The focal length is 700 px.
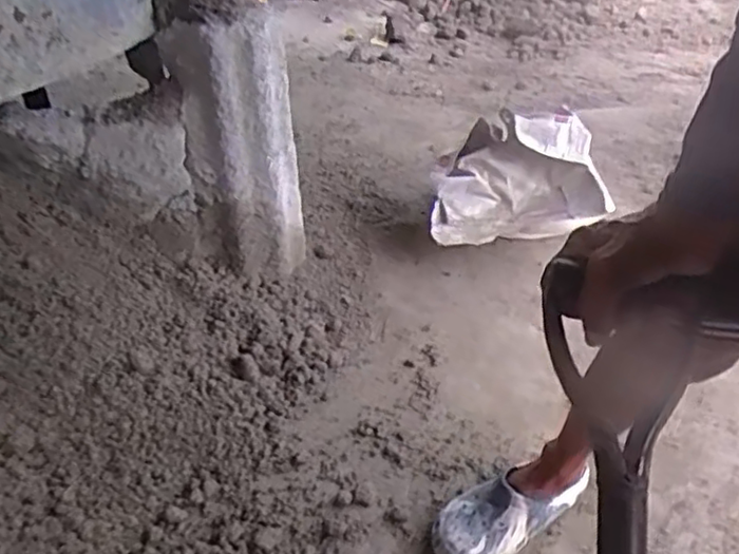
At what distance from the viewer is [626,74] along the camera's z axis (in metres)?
2.651

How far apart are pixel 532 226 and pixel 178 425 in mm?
906

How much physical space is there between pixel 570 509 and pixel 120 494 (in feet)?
2.102

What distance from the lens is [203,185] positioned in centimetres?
131.6

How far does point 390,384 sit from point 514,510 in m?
0.374

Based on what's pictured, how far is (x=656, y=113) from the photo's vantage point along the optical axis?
2.310 metres

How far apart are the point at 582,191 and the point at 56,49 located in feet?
3.366

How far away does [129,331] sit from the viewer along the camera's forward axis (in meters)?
1.126

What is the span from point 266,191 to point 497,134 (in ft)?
1.664

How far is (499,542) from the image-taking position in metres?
0.926

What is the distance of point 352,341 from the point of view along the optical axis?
1.352 meters

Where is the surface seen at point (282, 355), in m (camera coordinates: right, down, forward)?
(-0.157, 0.141, 1.266)

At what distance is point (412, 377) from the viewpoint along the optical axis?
1.267m

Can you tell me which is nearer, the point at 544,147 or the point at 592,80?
the point at 544,147

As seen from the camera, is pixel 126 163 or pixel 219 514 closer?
pixel 219 514

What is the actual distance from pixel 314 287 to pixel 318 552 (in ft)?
2.069

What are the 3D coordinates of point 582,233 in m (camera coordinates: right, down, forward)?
(0.163, -0.033, 0.533)

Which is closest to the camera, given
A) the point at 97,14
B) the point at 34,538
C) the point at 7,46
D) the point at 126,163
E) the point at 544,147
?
the point at 34,538

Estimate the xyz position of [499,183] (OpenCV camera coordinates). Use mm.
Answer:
(284, -204, 1522)

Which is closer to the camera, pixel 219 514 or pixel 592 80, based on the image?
pixel 219 514

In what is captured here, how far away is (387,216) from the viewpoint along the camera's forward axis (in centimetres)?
174.8

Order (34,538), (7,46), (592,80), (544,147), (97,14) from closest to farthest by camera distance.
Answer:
(34,538) < (7,46) < (97,14) < (544,147) < (592,80)

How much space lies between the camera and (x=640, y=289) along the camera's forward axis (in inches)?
20.19
